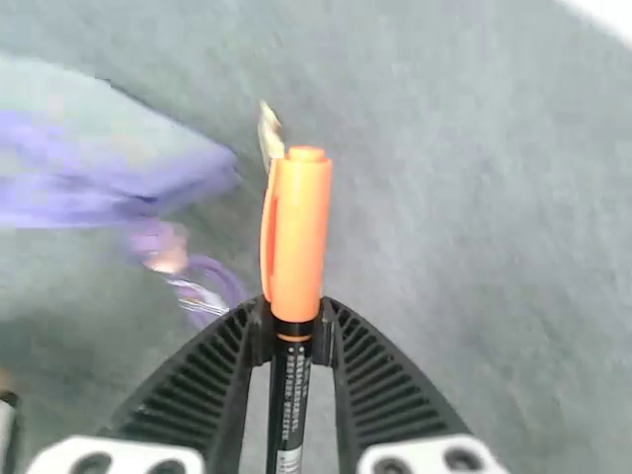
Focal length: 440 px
How far into the scene is pixel (x=265, y=21), counting from the camera? [centimetres] A rough figure will do.
=> 36
Is pixel (x=310, y=426) or pixel (x=341, y=167) the nearer one?
=> pixel (x=310, y=426)
Depth of pixel (x=97, y=392) from the viewer? [centimetres] A rough figure will do.
=> 28
